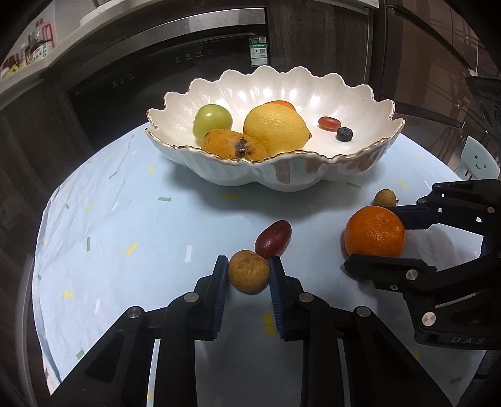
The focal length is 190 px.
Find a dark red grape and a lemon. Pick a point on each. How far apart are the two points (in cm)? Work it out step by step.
Dark red grape: at (272, 239), depth ≈ 12.5 cm
Lemon: at (275, 127), depth ≈ 15.1 cm
Gap in the image plane ≈ 9.0 cm
Depth gap = 15.1 - 12.5 = 2.6 cm
Distance = √(gap in the image plane² + depth gap²) = √(9.0² + 2.6²) = 9.4 cm
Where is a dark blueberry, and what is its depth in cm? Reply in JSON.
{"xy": [344, 134], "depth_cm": 19.6}
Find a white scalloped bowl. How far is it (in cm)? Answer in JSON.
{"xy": [281, 175], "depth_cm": 11.1}
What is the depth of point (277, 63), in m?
0.391
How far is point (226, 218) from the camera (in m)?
0.157
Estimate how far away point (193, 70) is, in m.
0.376
